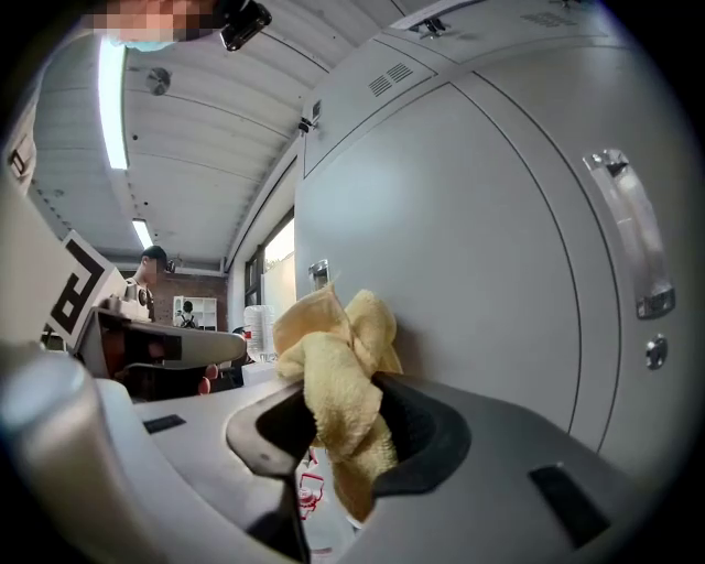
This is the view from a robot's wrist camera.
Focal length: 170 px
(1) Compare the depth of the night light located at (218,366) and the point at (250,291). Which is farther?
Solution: Can't see any night light
